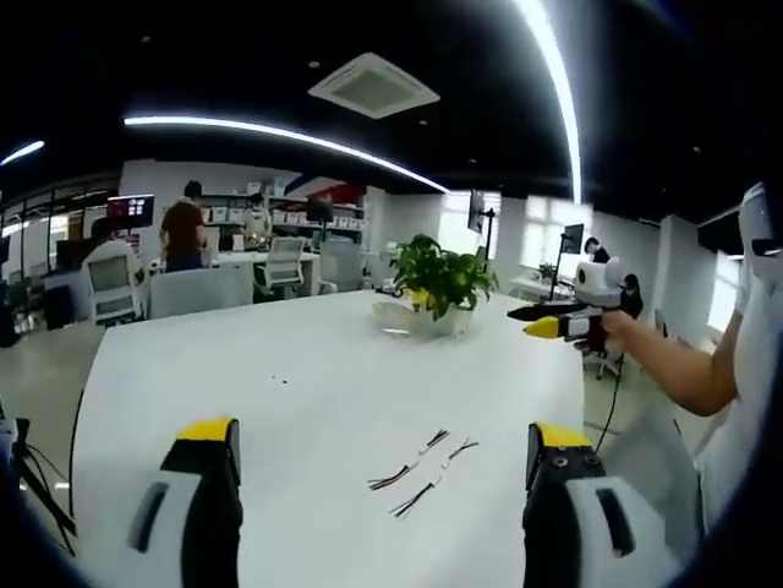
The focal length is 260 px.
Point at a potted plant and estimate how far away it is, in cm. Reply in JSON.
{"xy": [444, 281], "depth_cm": 82.1}
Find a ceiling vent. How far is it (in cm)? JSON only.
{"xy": [371, 86], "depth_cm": 183.0}
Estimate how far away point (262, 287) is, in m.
2.74
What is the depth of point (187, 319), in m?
0.74
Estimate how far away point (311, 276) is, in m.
3.17
